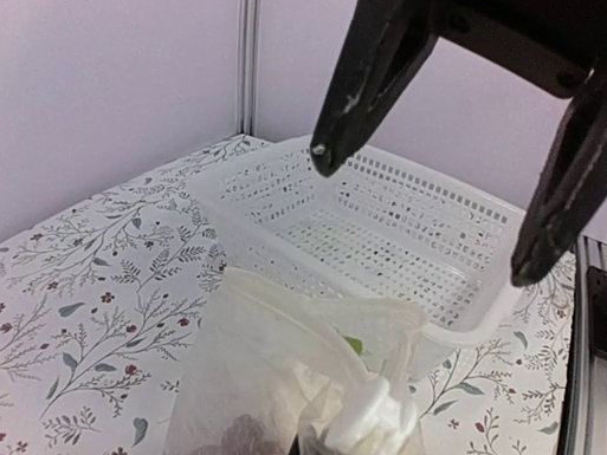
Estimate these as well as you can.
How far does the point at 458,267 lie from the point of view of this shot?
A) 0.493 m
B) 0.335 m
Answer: A
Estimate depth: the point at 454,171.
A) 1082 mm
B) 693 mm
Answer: B
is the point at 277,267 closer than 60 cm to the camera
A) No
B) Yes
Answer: B
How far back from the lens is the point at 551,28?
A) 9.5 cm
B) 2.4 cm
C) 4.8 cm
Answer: A
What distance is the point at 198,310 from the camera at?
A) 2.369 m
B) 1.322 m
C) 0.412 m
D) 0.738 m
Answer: C
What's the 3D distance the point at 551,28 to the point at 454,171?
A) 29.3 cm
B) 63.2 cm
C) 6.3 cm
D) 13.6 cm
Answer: B
